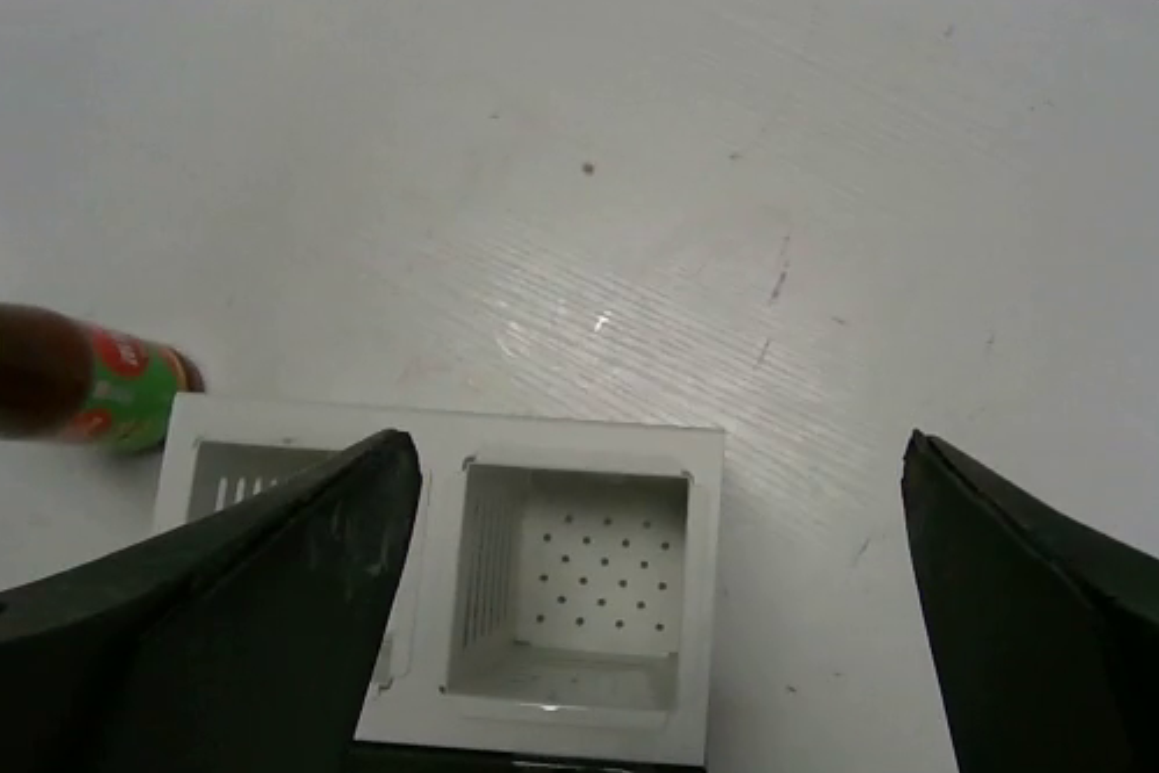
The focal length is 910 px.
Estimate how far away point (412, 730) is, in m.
0.287
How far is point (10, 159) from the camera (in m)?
0.459
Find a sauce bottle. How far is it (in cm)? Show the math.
Pixel: (70, 379)
Opposite edges: (58, 440), (82, 324)
Size in the image = sqrt((82 - 58)^2 + (440 - 324)^2) = 118 px
Real size: about 4.6 cm
Distance from the camera = focal length * real size / size in the image = 910 * 4.6 / 118 = 35.5 cm
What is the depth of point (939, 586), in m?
0.129
